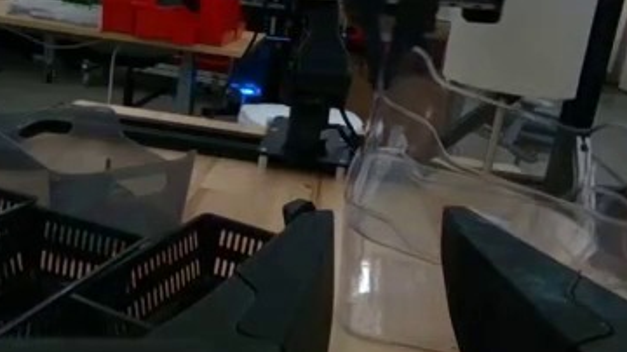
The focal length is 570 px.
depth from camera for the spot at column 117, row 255 About 399 mm
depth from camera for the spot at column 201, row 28 About 2115 mm
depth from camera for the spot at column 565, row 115 About 697 mm
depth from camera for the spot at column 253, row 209 About 626 mm
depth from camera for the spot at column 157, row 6 About 2026 mm
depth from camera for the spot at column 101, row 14 About 2071 mm
